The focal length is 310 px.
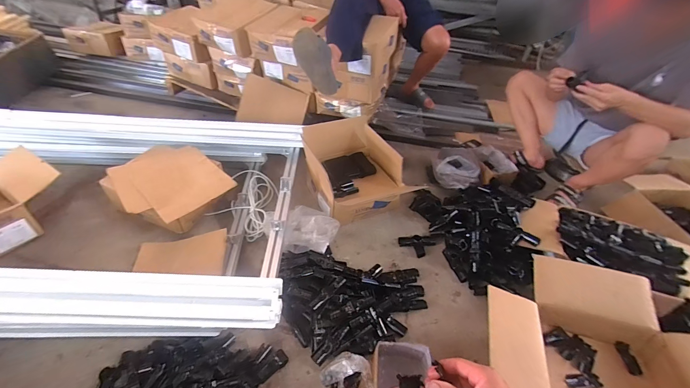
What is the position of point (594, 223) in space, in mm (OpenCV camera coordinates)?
(874, 103, 1075)

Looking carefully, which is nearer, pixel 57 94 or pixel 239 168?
pixel 239 168

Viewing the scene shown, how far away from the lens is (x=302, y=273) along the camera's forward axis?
967mm

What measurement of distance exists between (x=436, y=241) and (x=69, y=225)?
4.317ft

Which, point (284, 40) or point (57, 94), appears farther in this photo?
point (57, 94)

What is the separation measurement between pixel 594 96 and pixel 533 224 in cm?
52.0

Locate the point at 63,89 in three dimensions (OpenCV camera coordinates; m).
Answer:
(-1.798, -0.670, 1.961)

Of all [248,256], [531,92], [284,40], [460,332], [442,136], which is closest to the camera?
[460,332]

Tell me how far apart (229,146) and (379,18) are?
35.05 inches

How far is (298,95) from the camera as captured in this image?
57.76 inches

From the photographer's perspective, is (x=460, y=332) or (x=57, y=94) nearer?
(x=460, y=332)

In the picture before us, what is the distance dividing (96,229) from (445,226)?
4.108 feet

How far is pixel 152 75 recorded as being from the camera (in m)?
2.120

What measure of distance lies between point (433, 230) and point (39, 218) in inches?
56.08

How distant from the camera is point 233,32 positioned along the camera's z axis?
1417 mm

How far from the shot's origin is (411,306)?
0.917 meters

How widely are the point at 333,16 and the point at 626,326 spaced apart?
56.09 inches

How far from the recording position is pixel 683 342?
0.770 metres

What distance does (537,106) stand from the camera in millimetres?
1547

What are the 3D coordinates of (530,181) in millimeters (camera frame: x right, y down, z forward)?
(855, -59, 1413)

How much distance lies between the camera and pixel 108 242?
105.0 centimetres

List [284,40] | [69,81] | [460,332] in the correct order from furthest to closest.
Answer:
1. [69,81]
2. [284,40]
3. [460,332]

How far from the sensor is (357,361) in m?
0.749
